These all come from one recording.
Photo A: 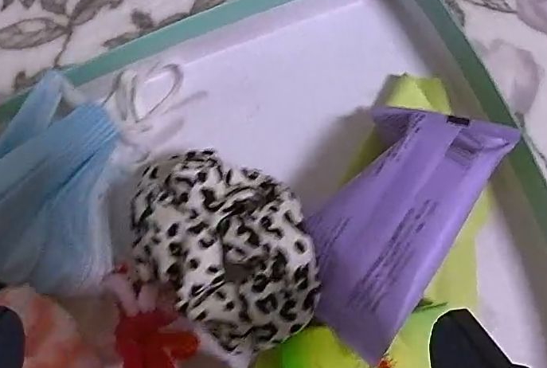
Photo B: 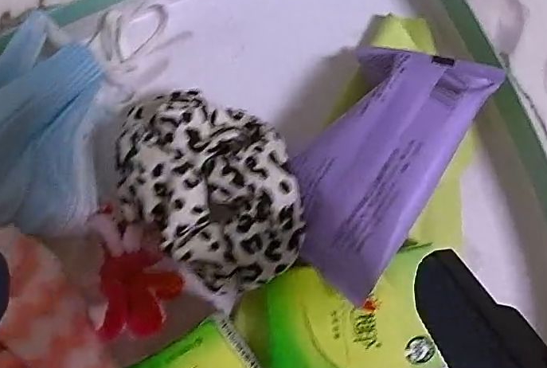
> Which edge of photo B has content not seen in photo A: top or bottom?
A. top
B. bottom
B. bottom
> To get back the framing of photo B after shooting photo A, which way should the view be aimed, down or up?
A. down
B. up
A. down
